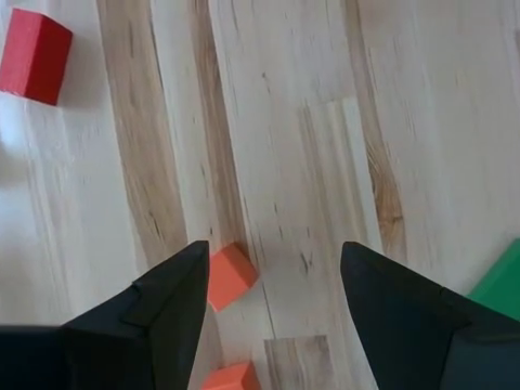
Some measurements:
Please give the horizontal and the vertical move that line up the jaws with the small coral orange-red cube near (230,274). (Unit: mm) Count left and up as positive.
22, -62

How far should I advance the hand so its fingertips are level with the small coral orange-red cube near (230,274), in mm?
90

